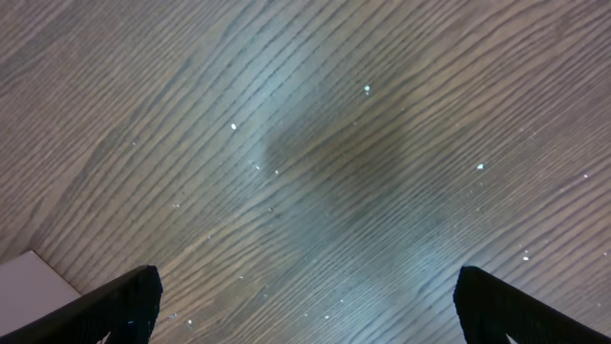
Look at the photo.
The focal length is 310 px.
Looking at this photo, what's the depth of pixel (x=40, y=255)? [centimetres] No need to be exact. 29 cm
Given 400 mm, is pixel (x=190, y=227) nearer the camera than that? yes
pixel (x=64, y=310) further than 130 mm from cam no
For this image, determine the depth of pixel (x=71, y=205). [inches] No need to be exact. 11 in
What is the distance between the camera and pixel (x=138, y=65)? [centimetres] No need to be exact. 26 cm
